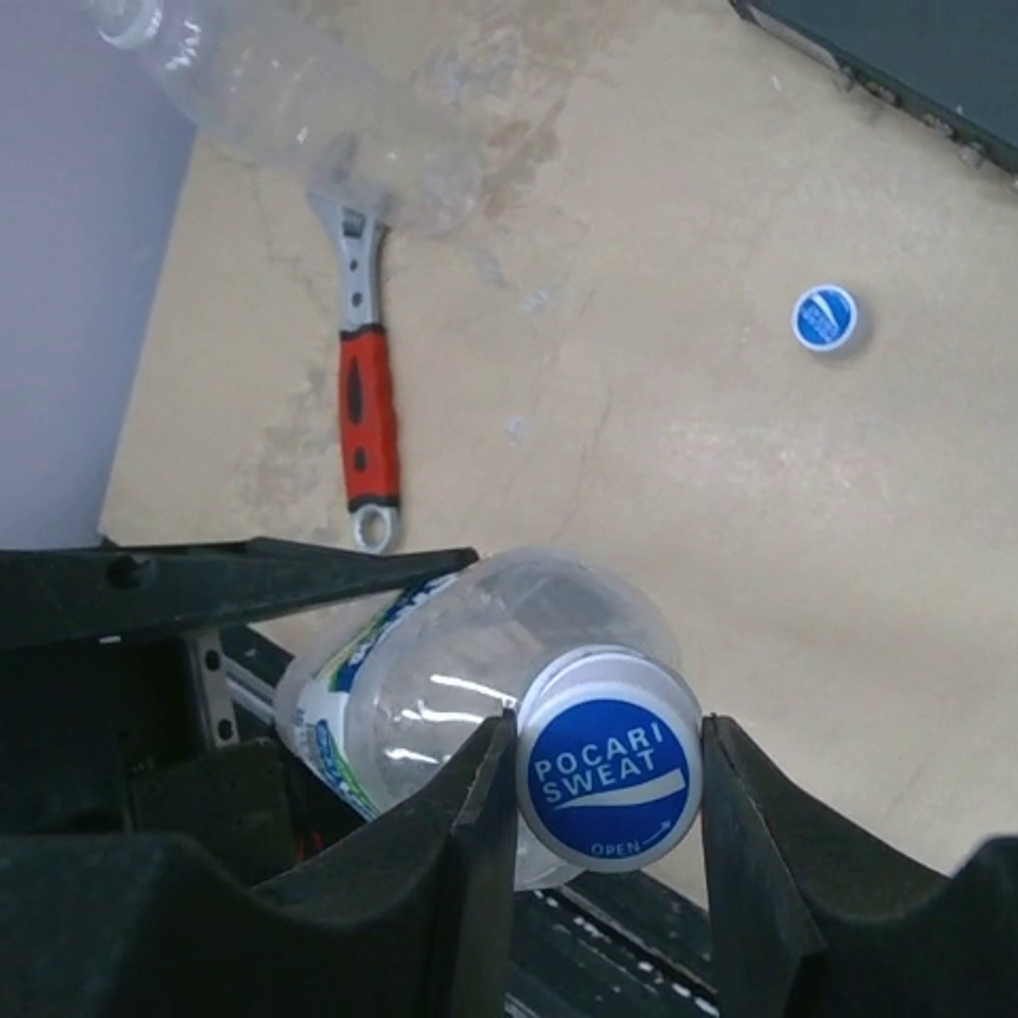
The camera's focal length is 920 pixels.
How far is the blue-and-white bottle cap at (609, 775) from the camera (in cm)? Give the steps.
Physical size ~ 3.2 cm
Edge pixels: (609, 645), (609, 872)
Apparent size = 872 - 645 = 227 px
Depth = focal length * physical size / apparent size = 920 * 3.2 / 227 = 13.0 cm
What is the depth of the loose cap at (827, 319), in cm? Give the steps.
Physical size ~ 3.0 cm
Edge pixels: (827, 285), (827, 353)
Apparent size = 353 - 285 = 68 px
Depth = focal length * physical size / apparent size = 920 * 3.0 / 68 = 40.6 cm
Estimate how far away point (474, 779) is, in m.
0.110
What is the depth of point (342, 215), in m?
0.550
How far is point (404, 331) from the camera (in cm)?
53.9
